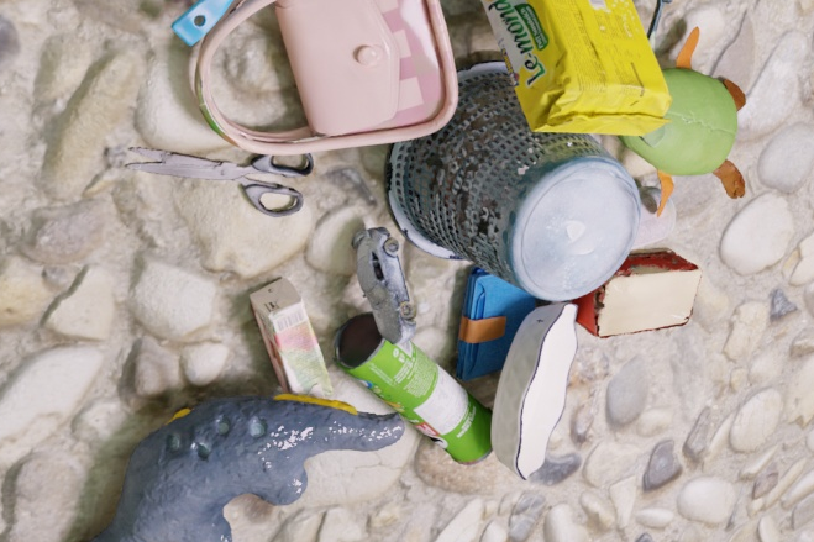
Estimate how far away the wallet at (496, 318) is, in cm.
129.3
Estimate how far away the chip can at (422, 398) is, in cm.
123.4
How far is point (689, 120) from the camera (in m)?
1.27
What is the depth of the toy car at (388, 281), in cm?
113.0
